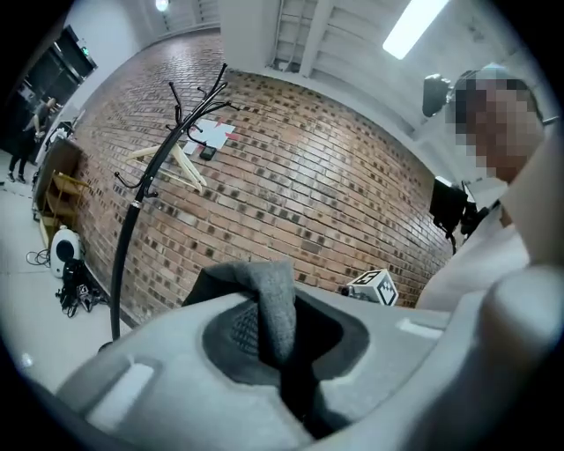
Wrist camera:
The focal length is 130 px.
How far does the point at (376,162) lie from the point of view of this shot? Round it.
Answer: 0.87 m
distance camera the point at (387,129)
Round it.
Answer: 0.94 m
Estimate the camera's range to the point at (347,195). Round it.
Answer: 0.79 m
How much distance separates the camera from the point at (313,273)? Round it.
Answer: 0.71 m
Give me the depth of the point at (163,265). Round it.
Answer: 0.61 m
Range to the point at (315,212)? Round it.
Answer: 0.75 m
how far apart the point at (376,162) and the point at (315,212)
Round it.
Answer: 0.71 m
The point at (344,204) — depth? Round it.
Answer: 0.78 m
